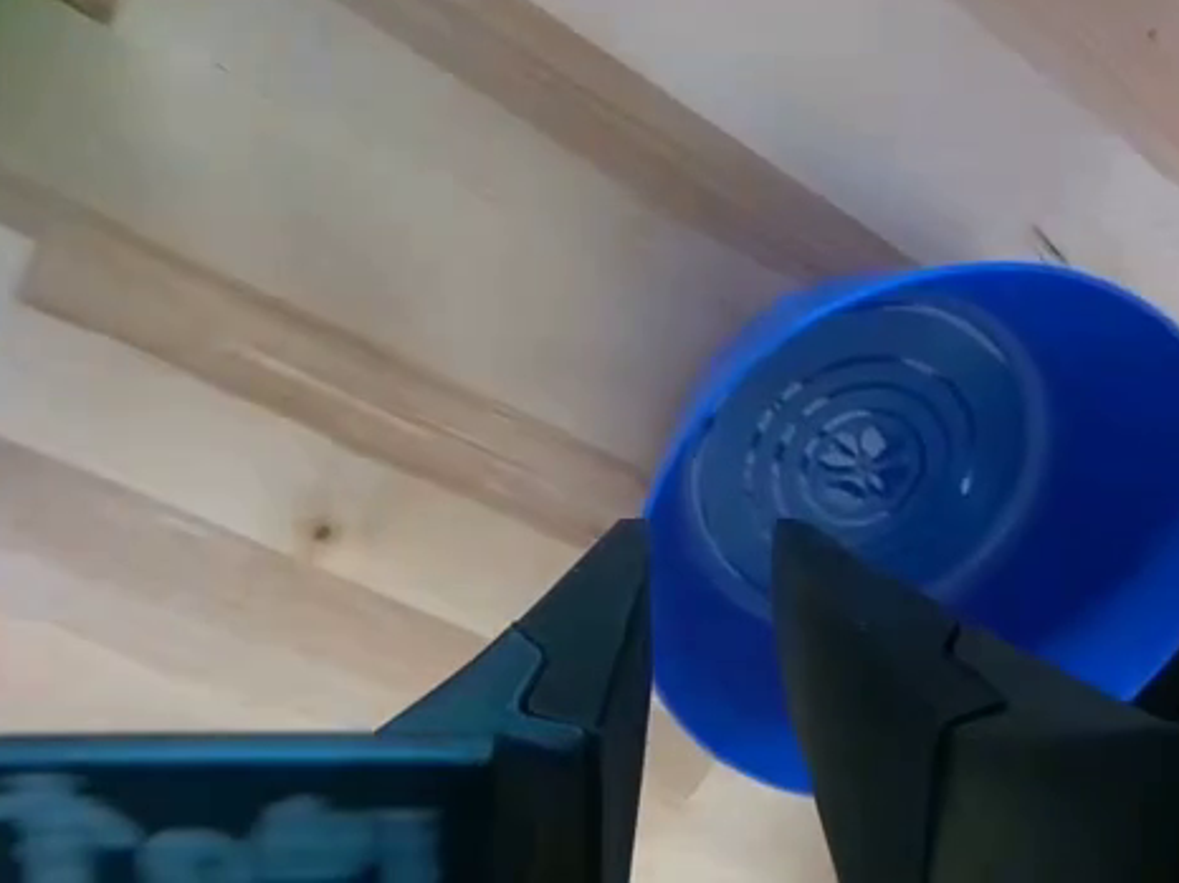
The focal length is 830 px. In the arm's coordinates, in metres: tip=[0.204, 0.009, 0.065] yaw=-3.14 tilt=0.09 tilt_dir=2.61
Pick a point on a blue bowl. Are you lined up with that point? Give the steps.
Blue bowl: pixel (967, 413)
Going straight down, the gripper lands at: (670, 370)
Error right in the image ~ 0.071 m
Error up in the image ~ -0.014 m
Image right, in the arm's axes = (cos(yaw), sin(yaw)) = (cos(-3.14), sin(-3.14)) = (-1.000, -0.002)
Image up, in the arm's axes = (-sin(yaw), cos(yaw)) = (0.002, -1.000)
Move = error right * image right + error up * image up = 0.071 * (-1.000, -0.002) + (-0.014) * (0.002, -1.000) = (-0.071, 0.014) m
Target = tip + move = (0.204, 0.009) + (-0.071, 0.014) = (0.133, 0.023) m
Length of the move = sqrt((-0.071)**2 + 0.014**2) = 0.072 m
Lined up (within 0.02 m)? 0.072 >= 0.02, so no
